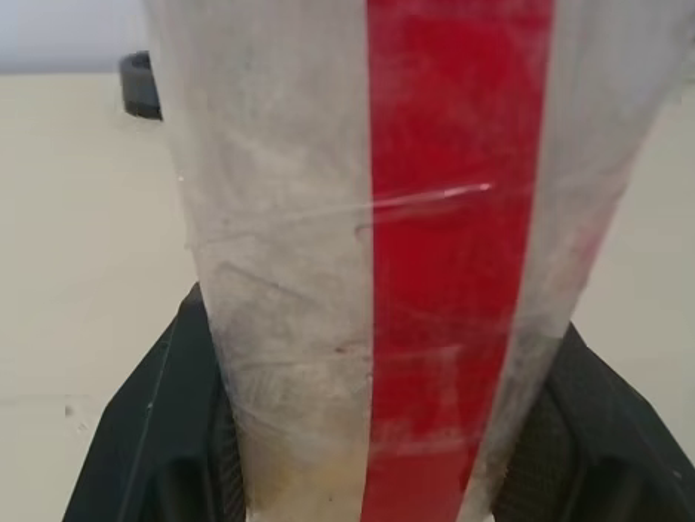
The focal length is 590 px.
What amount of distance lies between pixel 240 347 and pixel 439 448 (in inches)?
0.95

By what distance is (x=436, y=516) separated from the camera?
71mm

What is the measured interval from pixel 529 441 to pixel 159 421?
4.0cm

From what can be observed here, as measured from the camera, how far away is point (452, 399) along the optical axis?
0.204 feet

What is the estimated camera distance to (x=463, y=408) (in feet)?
0.207

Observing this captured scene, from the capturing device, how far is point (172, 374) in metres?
0.062

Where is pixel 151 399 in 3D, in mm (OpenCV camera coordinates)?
(-21, 15, 60)

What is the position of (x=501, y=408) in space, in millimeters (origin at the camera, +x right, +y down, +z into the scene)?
(17, 16, 65)

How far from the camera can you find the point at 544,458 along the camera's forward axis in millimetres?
64

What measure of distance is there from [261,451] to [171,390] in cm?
1.3

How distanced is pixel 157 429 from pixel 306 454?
0.055 feet

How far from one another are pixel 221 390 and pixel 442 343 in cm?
2.4

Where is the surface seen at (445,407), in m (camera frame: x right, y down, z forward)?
(0.010, 0.015, 0.063)

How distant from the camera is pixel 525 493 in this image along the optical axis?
0.067m

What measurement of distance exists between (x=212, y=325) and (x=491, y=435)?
33 mm

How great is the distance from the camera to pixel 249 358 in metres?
0.062

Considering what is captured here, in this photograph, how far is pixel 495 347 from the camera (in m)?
0.062

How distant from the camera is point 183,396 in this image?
0.060 meters
